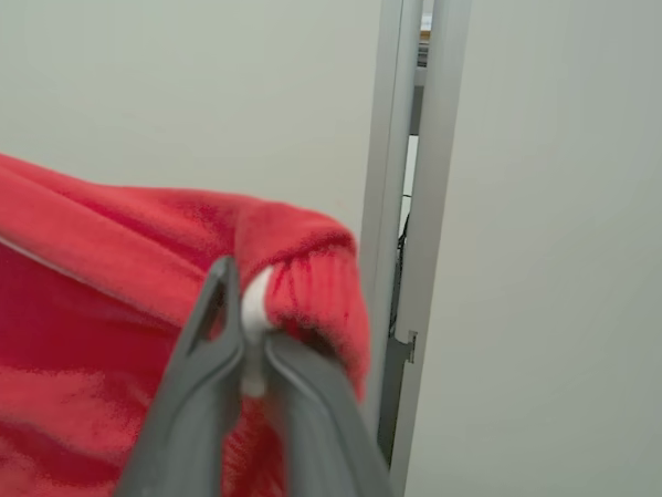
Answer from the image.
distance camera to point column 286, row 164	56 centimetres
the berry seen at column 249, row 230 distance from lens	No berry in view
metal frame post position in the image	column 430, row 128
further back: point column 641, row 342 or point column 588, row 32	Point column 641, row 342
